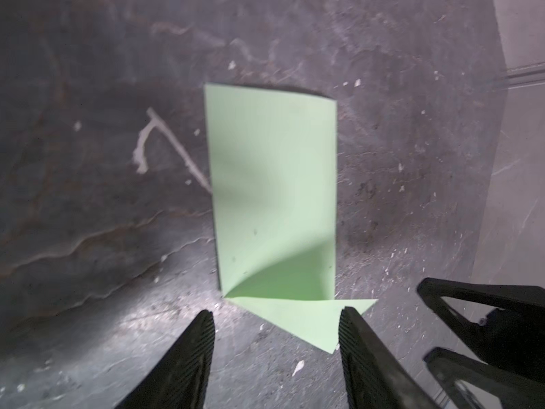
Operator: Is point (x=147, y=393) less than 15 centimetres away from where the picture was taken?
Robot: yes
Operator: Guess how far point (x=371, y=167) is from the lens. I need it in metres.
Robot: 0.208 metres or so.
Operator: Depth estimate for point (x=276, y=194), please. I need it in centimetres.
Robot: I'd say 14.4 centimetres.
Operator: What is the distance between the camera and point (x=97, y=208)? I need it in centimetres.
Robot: The depth is 9.1 centimetres.
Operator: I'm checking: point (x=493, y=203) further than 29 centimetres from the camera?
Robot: yes
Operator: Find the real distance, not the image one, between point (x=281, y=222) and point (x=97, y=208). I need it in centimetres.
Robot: About 9.6 centimetres, straight-line.
